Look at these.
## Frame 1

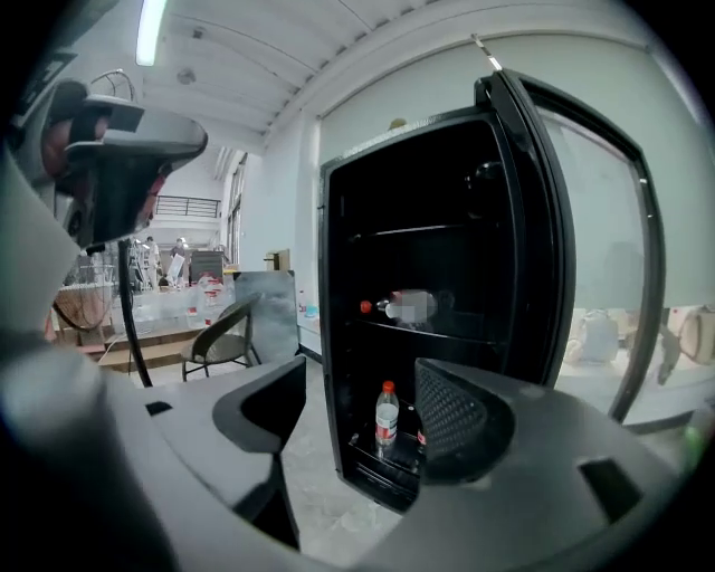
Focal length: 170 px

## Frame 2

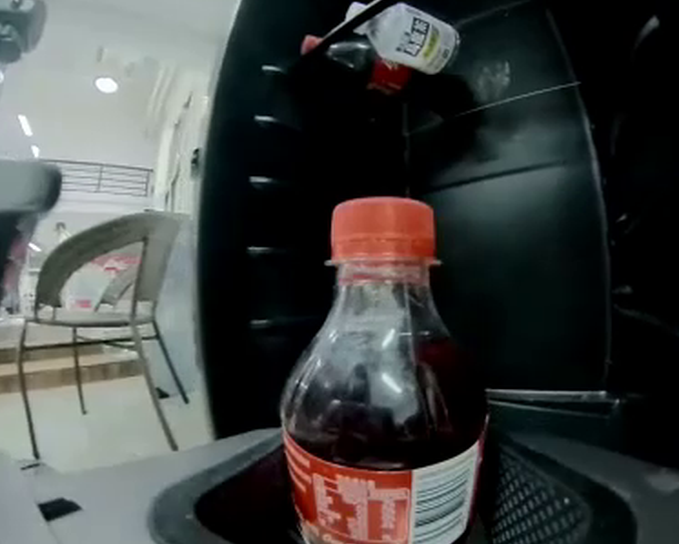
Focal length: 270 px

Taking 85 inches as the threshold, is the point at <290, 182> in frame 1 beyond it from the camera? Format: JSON {"answer": false}
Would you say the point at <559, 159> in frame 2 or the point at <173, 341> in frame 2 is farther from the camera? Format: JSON {"answer": "point at <173, 341> in frame 2"}
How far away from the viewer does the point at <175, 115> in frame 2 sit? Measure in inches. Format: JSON {"answer_in": 287.6}
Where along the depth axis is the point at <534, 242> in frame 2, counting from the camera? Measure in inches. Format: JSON {"answer_in": 11.4}
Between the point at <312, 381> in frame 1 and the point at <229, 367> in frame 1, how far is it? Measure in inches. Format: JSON {"answer_in": 31.1}
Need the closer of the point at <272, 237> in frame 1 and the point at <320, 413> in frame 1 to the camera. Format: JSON {"answer": "point at <320, 413> in frame 1"}
